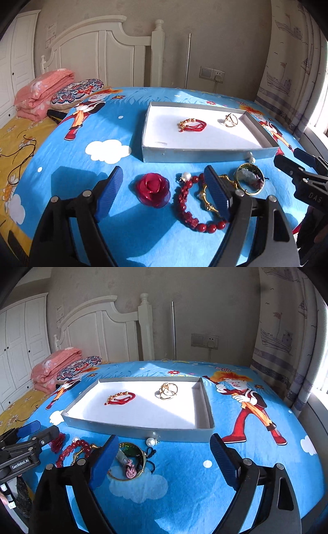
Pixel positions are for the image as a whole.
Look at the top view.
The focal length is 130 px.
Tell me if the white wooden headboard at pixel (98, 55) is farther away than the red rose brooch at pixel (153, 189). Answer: Yes.
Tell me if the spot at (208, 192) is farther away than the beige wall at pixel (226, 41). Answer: No.
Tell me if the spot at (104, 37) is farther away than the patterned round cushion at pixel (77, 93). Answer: Yes.
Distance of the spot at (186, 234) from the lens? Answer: Around 10.7 centimetres.
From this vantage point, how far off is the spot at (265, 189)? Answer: Maybe 14.8 centimetres.
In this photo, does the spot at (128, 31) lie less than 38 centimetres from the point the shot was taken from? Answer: No.
